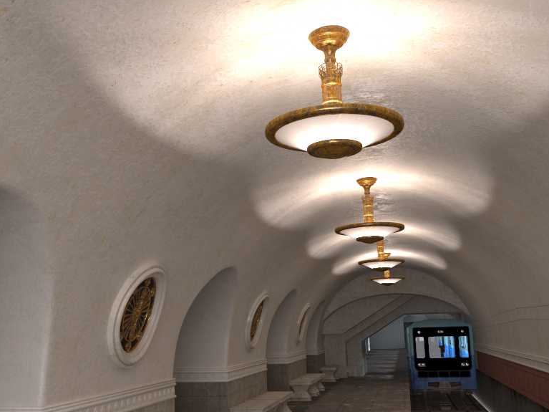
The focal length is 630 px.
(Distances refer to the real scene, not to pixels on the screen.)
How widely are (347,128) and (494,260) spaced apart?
8864mm

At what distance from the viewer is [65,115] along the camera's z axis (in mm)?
4328

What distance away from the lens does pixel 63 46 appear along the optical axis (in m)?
3.80

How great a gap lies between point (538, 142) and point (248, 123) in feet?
8.85

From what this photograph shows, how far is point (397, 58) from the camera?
17.1ft

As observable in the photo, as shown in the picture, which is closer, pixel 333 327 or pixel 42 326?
pixel 42 326

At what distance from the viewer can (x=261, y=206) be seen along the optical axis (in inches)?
352

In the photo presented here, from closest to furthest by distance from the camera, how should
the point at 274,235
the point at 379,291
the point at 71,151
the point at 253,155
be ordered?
the point at 71,151
the point at 253,155
the point at 274,235
the point at 379,291

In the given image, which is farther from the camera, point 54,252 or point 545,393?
point 545,393

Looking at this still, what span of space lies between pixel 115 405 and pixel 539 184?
5168 millimetres

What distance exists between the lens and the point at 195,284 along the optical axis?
8.80 meters

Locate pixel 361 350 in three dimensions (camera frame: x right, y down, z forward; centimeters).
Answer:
(346, 575, 2536)

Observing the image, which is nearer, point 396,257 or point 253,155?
point 253,155

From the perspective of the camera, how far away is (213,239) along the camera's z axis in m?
8.51

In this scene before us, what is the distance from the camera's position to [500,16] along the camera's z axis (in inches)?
166

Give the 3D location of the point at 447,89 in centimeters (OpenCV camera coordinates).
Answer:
(152, -102, 568)

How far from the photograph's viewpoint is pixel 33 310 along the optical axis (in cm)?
547

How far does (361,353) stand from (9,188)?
2244 cm

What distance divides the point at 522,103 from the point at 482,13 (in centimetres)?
137

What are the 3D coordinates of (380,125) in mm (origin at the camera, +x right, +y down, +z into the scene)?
(734, -560, 4452)

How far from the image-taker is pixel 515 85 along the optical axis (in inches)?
201

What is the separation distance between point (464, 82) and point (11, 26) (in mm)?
3617

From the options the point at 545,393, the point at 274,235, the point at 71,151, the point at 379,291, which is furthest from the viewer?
the point at 379,291
